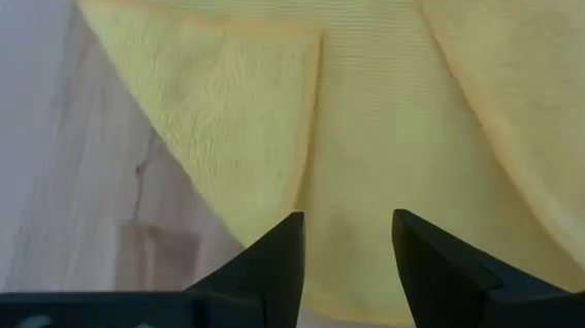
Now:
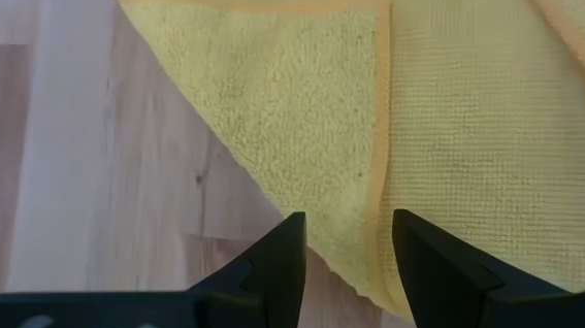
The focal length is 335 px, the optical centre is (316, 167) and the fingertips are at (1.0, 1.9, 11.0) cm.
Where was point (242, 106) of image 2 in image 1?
[182, 107]
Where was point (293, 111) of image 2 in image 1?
[227, 116]
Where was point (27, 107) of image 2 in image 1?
out of view
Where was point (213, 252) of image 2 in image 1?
[144, 240]
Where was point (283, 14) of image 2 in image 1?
[229, 32]
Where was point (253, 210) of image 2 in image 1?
[183, 200]
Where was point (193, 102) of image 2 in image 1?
[138, 98]
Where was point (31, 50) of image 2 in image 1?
out of view
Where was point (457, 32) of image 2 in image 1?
[375, 64]
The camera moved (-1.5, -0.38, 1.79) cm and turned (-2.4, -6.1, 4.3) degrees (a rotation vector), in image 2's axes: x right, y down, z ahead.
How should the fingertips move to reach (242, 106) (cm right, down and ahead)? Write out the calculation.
Match in image 1: (182, 107)
Lens distortion: small
Without the rotation = (182, 107) rotated by (2.4, 6.1, -4.3) degrees = (217, 104)
Disparity in x = 217 - 242 = -25 px
Pixels from centre = 217 - 316 = -99 px
Depth = (focal length * move right - pixels from centre * move ahead) / disparity = (335 * (-1.5) - (-99) * 1.79) / (-25) = (-502.5 - (-177.21)) / (-25) = -325.29 / (-25) = 13.0 cm
Right of the camera = (x - centre x) * depth / focal length = (242 - 316) * 13.0 / 335 = -2.9 cm
Down from the camera = (y - centre y) * depth / focal length = (106 - 167) * 13.0 / 335 = -2.4 cm
From the fingertips = (right, down, depth) - fingertips = (-2.9, -2.4, 13.0) - (1.0, 1.9, 11.0) = (-3.9, -4.3, 2.0) cm
Would closing now pinch that exact spot? no
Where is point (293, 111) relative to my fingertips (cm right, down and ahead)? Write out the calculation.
Match in image 1: (227, 116)
Lens distortion: small
Without the rotation = (227, 116) rotated by (2.4, 6.1, -4.3) degrees = (260, 108)
Disparity in x = 260 - 293 = -33 px
Pixels from centre = 260 - 316 = -56 px
Depth = (focal length * move right - pixels from centre * move ahead) / disparity = (335 * (-1.5) - (-56) * 1.79) / (-33) = (-502.5 - (-100.24)) / (-33) = -402.26 / (-33) = 12.2 cm
Right of the camera = (x - centre x) * depth / focal length = (293 - 316) * 12.2 / 335 = -0.8 cm
Down from the camera = (y - centre y) * depth / focal length = (111 - 167) * 12.2 / 335 = -2.0 cm
From the fingertips = (right, down, depth) - fingertips = (-0.8, -2.0, 12.2) - (1.0, 1.9, 11.0) = (-1.8, -3.9, 1.2) cm
Would closing now pinch that exact spot? no
